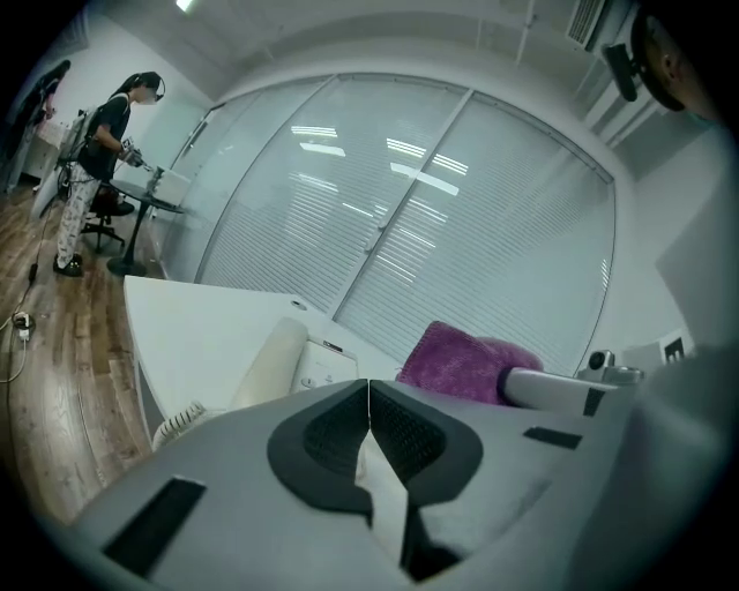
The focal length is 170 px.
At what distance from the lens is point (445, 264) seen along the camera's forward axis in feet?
2.12

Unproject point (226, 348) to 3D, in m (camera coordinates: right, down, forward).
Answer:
(-0.228, 0.089, 0.232)

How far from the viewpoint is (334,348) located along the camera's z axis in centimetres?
31.2

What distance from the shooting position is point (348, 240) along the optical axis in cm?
72.7

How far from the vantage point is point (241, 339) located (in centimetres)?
27.5

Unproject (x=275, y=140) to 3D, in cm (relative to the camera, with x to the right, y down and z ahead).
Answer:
(-65.0, -107.5, 90.9)

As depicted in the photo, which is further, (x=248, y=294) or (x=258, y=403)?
(x=248, y=294)

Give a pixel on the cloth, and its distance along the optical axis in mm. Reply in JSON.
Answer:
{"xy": [461, 359], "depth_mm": 110}

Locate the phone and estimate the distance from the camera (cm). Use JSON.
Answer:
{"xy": [318, 364], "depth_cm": 25.7}

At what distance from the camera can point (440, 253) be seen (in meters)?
0.65

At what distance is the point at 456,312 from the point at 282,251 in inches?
32.69

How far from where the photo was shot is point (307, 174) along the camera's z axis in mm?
811

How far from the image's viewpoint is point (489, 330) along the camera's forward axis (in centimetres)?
59.0

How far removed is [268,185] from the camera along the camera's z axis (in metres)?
0.87

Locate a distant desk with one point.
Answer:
[162,204]

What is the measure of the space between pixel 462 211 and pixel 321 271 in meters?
0.65

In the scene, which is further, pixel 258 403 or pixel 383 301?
pixel 383 301

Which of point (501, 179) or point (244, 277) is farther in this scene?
point (244, 277)

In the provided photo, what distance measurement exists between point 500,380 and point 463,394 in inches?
1.02

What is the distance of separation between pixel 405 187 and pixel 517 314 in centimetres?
69.5
